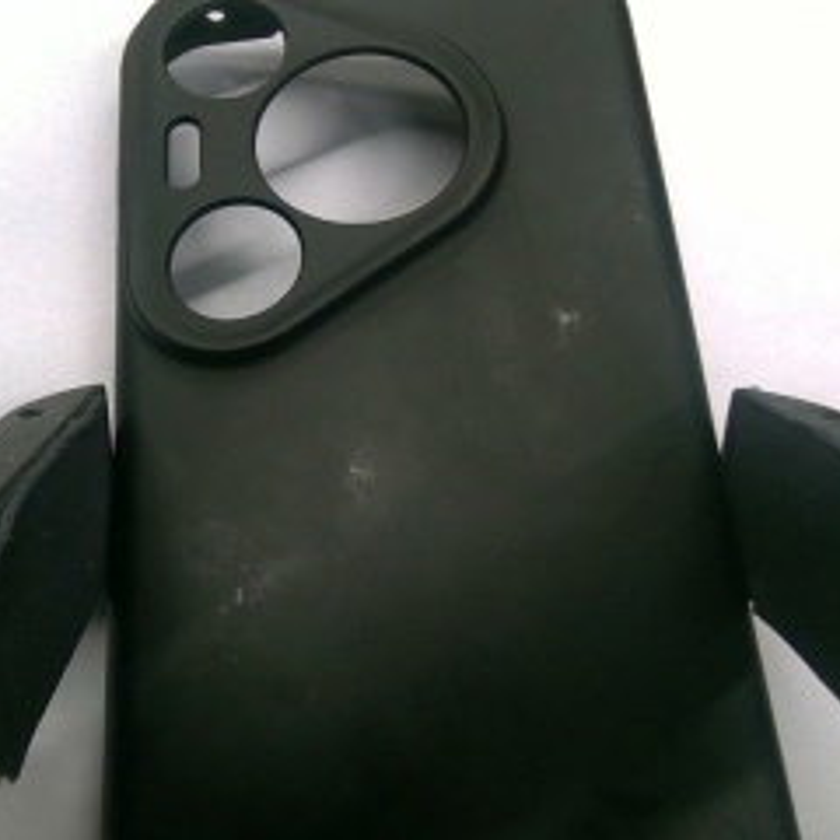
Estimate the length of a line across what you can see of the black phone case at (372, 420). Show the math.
Real size ≈ 7.1 cm
Edges: (120, 420), (708, 420)
Apparent size = 708 - 120 = 588 px
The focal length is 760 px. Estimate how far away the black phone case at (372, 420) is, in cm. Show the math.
Distance = focal length · real size / apparent size = 760 · 7.1 / 588 = 9.2 cm
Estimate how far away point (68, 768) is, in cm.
8.5
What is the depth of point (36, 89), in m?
0.12
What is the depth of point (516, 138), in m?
0.10
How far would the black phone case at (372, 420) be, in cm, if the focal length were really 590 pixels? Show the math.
Distance = focal length · real size / apparent size = 590 · 7.1 / 588 = 7.1 cm
